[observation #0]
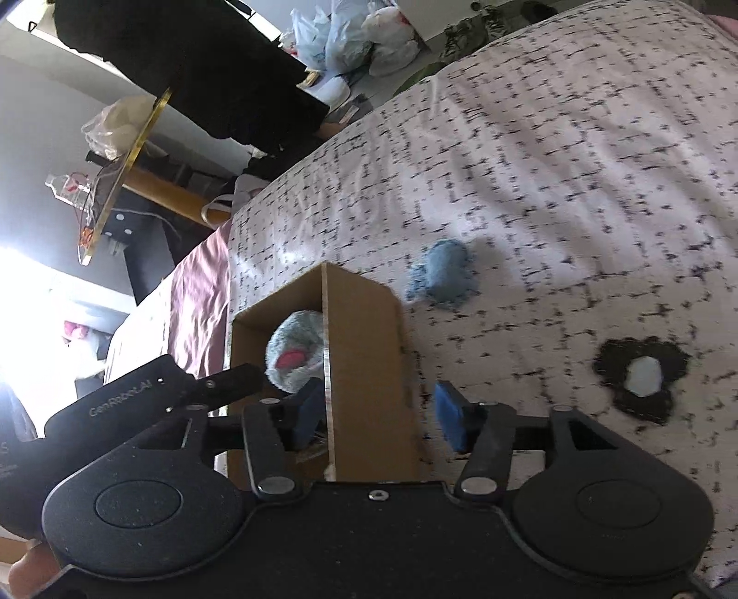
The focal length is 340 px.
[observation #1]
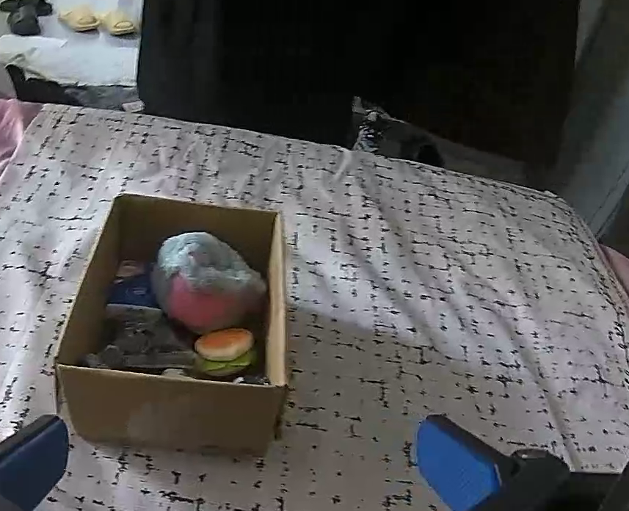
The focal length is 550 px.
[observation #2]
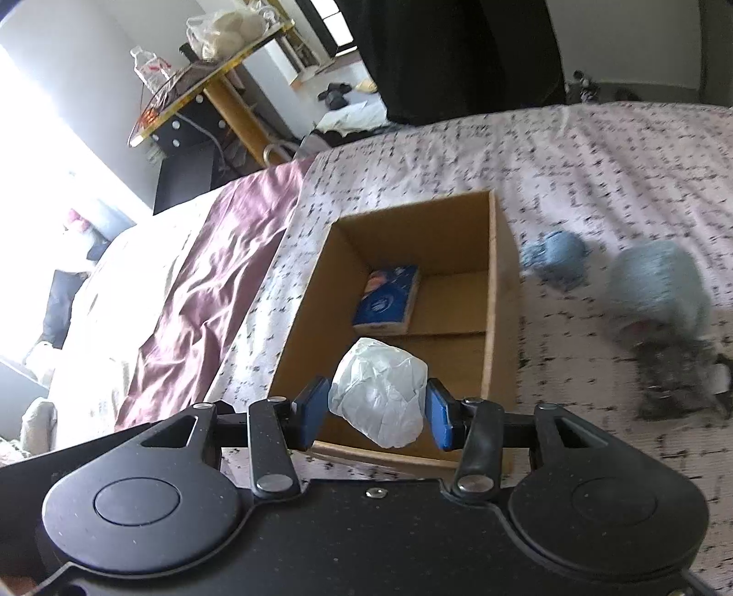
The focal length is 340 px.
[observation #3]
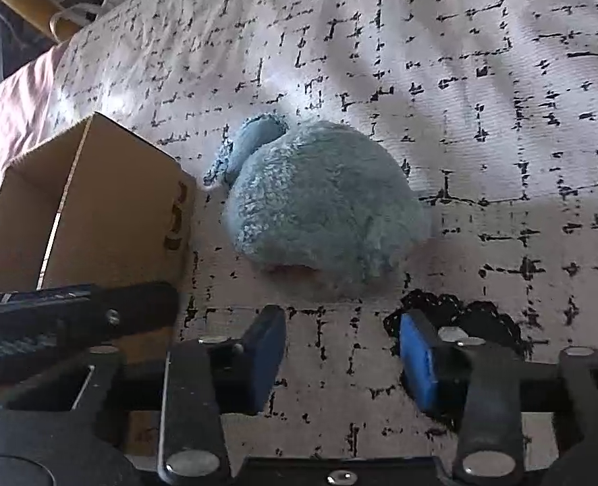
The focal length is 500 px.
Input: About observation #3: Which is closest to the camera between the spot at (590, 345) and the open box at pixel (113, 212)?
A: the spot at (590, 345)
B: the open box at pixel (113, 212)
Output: A
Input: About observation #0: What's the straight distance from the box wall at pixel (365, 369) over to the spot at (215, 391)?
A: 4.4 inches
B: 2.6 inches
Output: A
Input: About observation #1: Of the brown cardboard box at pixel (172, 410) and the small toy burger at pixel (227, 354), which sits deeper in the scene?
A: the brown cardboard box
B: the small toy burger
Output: B
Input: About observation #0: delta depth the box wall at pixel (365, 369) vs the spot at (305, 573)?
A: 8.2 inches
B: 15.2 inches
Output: A
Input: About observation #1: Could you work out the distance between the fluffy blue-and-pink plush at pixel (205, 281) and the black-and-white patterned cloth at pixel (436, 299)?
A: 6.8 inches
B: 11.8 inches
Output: B
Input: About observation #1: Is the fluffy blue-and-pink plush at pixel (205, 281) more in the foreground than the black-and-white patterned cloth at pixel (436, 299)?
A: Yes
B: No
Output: A
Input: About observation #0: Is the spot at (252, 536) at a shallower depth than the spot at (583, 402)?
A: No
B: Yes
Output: B
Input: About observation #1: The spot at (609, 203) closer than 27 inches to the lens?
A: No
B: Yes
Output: A
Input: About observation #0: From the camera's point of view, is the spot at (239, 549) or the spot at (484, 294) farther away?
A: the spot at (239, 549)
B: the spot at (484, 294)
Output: B
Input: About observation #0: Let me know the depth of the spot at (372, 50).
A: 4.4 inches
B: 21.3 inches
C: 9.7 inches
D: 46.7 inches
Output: D
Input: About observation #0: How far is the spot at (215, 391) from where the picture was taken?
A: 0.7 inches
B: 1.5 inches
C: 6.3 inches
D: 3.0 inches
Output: C
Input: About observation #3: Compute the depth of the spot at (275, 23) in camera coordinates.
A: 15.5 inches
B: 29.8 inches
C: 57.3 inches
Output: A
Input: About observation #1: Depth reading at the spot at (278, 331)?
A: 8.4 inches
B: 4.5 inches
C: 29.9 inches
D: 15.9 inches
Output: D
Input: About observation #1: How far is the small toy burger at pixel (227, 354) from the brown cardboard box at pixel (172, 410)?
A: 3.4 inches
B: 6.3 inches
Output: A
